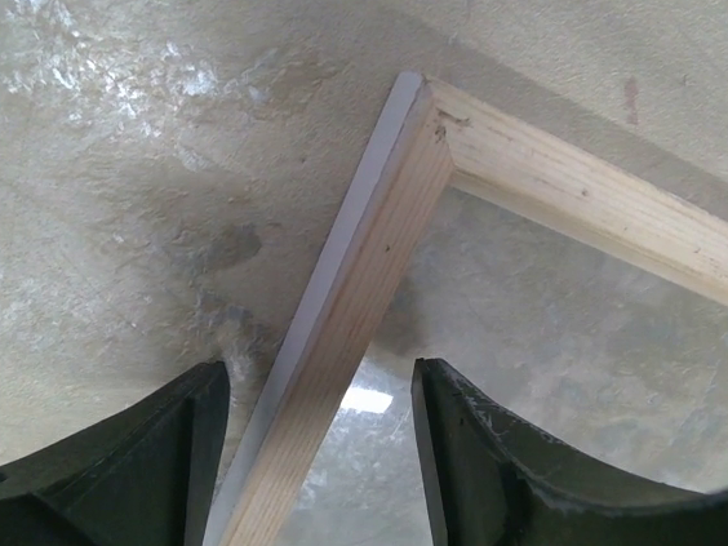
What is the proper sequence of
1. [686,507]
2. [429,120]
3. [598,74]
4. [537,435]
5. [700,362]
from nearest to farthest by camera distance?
[686,507]
[537,435]
[429,120]
[598,74]
[700,362]

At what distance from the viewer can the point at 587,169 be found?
128 millimetres

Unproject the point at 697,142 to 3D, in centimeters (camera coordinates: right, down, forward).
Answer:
(9.2, -3.6, 15.5)

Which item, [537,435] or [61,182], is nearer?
[537,435]

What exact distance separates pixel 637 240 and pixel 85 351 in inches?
5.58

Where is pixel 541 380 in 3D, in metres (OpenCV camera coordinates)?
(0.054, 0.033, 0.172)

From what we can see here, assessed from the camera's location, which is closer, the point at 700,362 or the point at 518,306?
the point at 518,306

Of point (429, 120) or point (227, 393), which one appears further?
point (227, 393)

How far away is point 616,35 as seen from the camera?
14.0 centimetres

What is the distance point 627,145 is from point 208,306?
0.120m

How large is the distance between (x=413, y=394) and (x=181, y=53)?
104mm

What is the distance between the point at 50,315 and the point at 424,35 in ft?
0.373

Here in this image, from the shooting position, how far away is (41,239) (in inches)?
5.09

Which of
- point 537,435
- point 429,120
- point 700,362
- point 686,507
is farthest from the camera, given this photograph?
point 700,362

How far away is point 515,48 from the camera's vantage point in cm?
13.6

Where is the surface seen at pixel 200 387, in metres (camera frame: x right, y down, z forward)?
(-0.036, 0.025, 0.119)

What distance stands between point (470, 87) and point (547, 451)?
90 millimetres

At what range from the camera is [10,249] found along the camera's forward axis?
128 millimetres

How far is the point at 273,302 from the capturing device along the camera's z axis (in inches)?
5.75

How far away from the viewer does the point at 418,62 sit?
13.3cm

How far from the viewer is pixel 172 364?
0.146 metres

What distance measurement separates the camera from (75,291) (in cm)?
13.5

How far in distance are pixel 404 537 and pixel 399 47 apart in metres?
0.150
